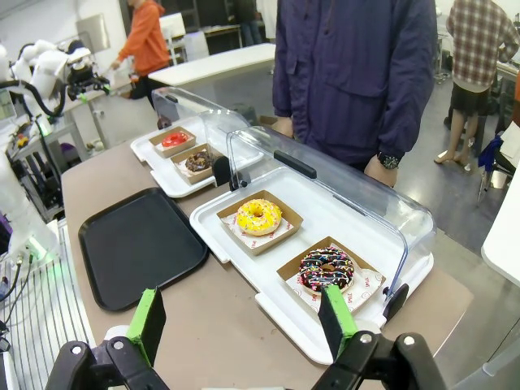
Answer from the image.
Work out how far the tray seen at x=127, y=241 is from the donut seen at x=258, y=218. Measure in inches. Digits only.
12.4

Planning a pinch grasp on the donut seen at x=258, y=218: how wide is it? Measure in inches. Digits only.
3.6

